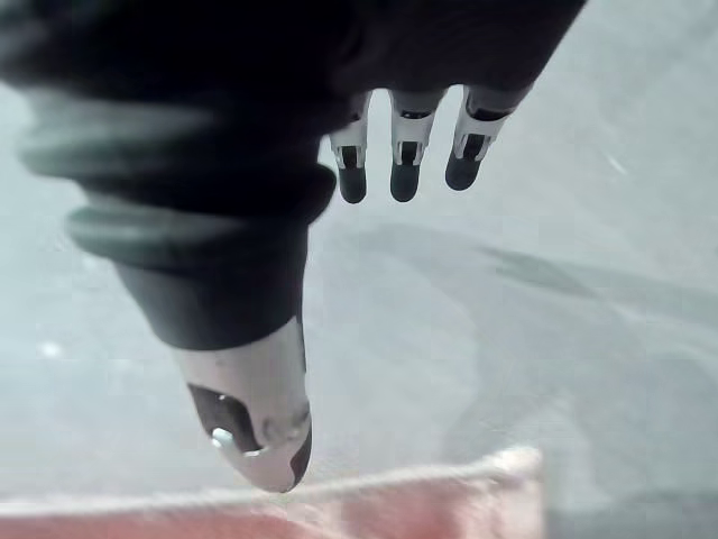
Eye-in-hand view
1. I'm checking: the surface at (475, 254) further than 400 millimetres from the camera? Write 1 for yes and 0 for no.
0
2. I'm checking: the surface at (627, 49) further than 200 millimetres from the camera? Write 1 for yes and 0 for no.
1
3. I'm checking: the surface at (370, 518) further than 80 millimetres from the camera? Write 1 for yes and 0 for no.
1
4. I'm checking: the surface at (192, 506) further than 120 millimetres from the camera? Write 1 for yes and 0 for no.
1
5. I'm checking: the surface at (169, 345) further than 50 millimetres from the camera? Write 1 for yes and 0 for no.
1
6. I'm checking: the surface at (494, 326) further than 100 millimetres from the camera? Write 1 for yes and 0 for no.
1
